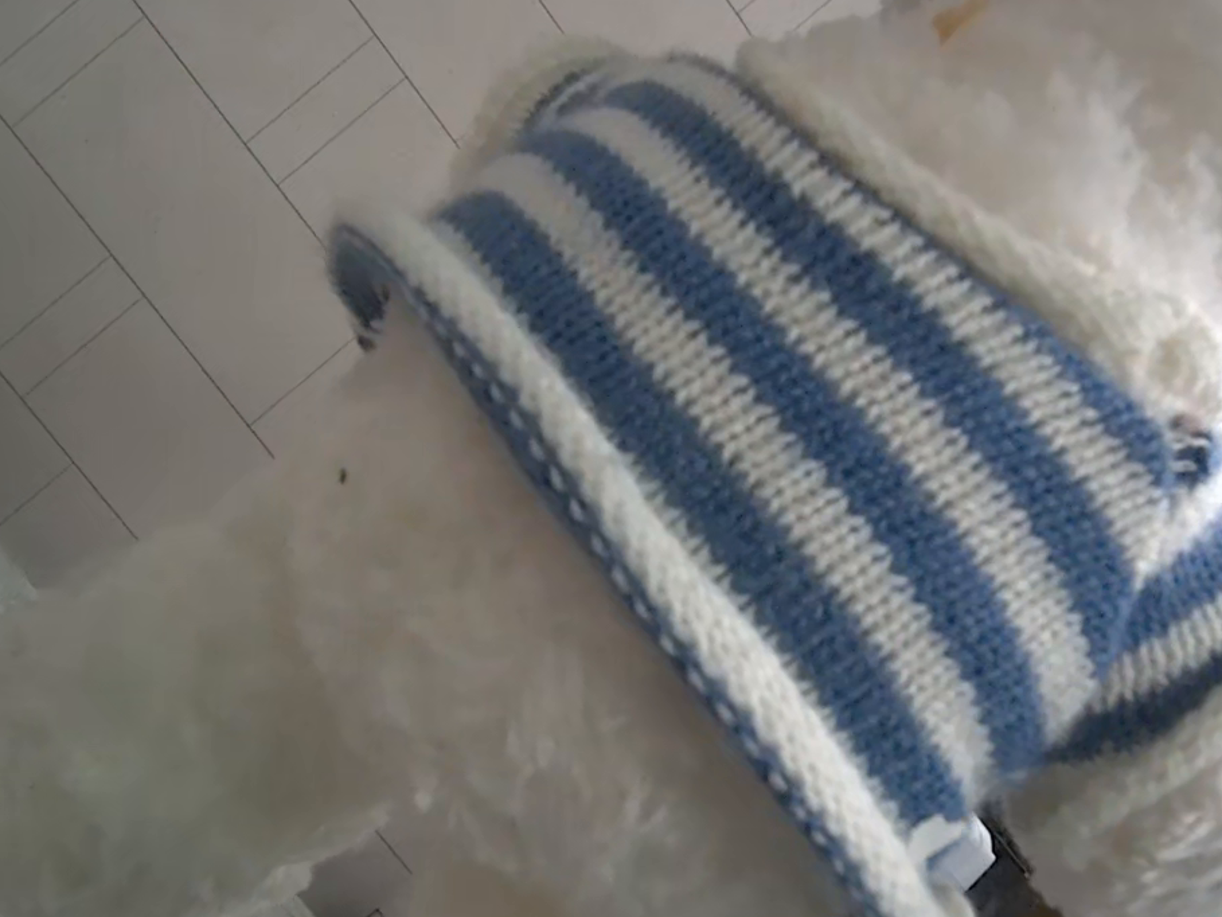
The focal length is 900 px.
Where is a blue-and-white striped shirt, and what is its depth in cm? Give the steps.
Position in the image: (804, 434)
Endpoints: (633, 612), (1018, 304)
Size in pixels = √((1018 - 633)² + (612 - 304)²) = 493 px
Physical size ≈ 5.3 cm
Distance from the camera = focal length × physical size / size in pixels = 900 × 5.3 / 493 = 9.7 cm
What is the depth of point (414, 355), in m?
0.11
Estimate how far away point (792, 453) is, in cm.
9.7
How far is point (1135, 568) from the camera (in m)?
0.10
